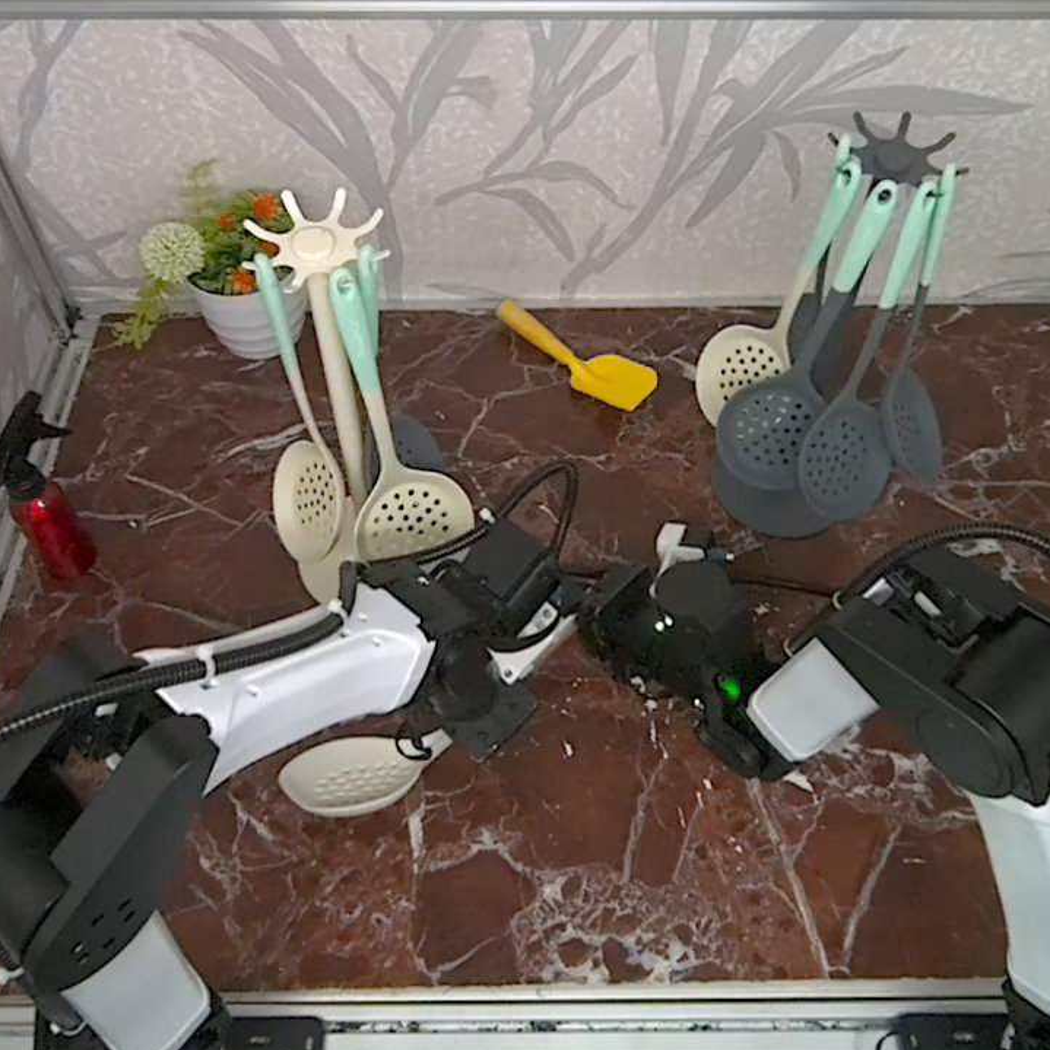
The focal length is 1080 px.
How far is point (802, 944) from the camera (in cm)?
80.8
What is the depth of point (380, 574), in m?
0.655
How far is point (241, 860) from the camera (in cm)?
84.9
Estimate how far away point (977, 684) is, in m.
0.562
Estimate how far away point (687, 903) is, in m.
0.827
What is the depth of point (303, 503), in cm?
92.1
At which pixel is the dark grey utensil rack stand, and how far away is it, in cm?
(901, 158), 77.2 cm
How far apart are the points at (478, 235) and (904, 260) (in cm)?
53.4
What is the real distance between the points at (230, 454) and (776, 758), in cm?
62.4
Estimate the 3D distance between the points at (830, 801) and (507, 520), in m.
0.380
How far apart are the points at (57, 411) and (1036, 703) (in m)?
0.994
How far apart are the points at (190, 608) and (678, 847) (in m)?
0.482
